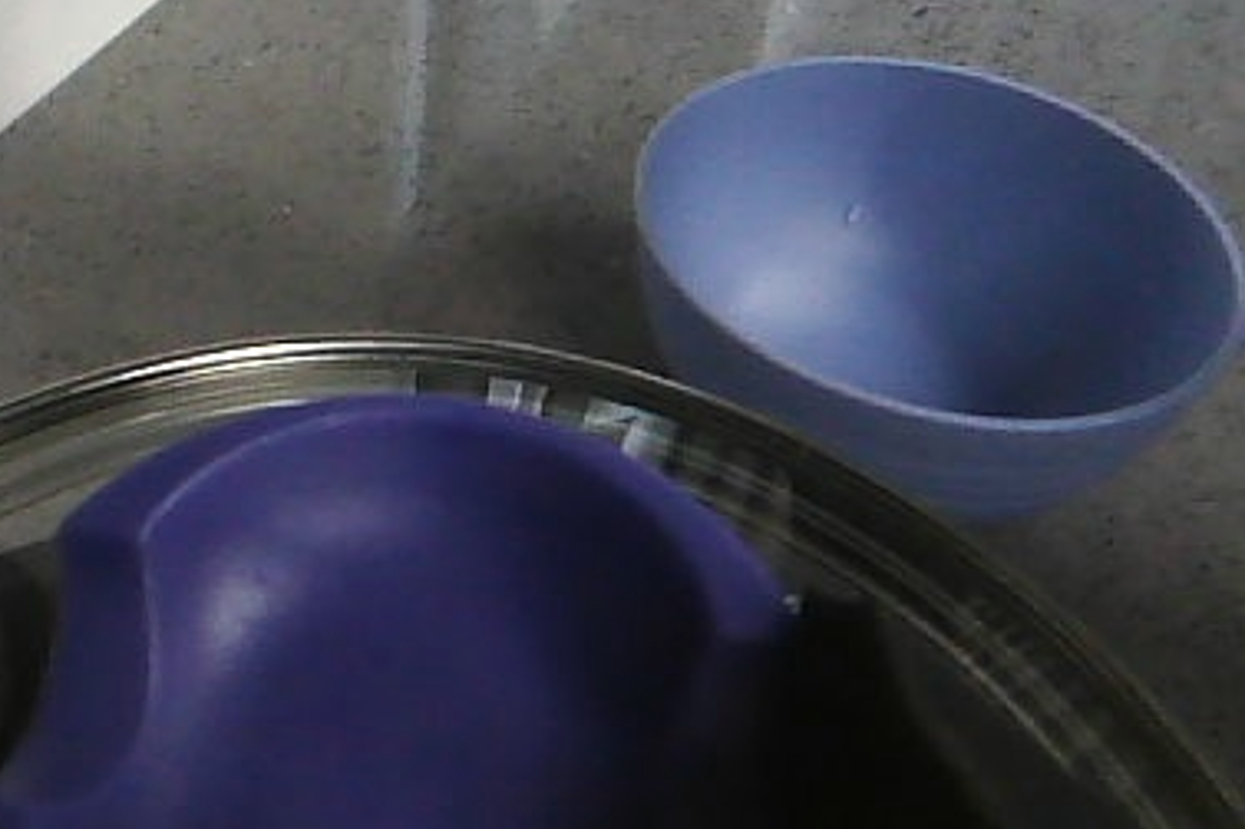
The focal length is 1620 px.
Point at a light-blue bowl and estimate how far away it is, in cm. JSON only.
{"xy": [923, 262], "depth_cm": 47.0}
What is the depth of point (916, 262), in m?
0.470
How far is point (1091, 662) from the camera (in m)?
0.186
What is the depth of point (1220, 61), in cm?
60.2
